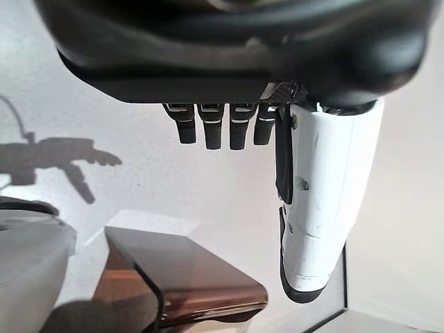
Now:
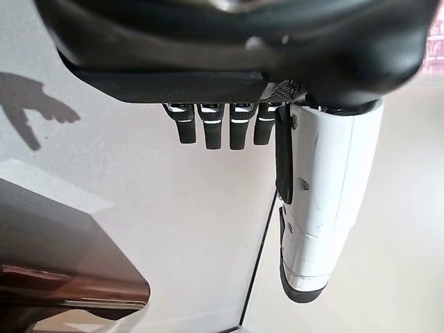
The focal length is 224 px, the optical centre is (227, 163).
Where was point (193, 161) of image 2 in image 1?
[252, 165]
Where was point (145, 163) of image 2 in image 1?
[213, 180]
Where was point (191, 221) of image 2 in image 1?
[268, 220]
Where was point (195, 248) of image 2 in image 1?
[279, 244]
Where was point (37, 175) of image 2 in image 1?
[140, 217]
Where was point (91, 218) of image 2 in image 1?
[187, 239]
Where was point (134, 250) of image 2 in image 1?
[229, 258]
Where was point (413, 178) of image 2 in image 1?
out of view
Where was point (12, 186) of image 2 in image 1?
[128, 231]
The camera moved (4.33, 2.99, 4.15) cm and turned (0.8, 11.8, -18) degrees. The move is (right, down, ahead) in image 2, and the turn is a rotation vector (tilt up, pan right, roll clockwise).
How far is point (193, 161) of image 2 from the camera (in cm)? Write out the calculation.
Same point in image 1: (252, 165)
Lens distortion: small
Without the rotation = (252, 165) rotated by (-0.8, -11.8, 18) degrees = (204, 168)
Disparity in x = 204 − 193 = 11 px
Pixels from centre = 204 − 227 = -23 px
Depth = (focal length × move right − pixels from centre × move ahead) ÷ disparity = (224 × 4.33 − (-23) × 4.15) ÷ 11 = (969.92 − (-95.45)) ÷ 11 = 1065.37 ÷ 11 = 96.9 cm
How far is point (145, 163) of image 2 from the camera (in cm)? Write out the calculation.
Same point in image 1: (213, 180)
Lens distortion: small
Without the rotation = (213, 180) rotated by (-0.8, -11.8, 18) degrees = (161, 171)
Disparity in x = 161 − 145 = 16 px
Pixels from centre = 161 − 227 = -66 px
Depth = (focal length × move right − pixels from centre × move ahead) ÷ disparity = (224 × 4.33 − (-66) × 4.15) ÷ 16 = (969.92 − (-273.9)) ÷ 16 = 1243.82 ÷ 16 = 77.7 cm
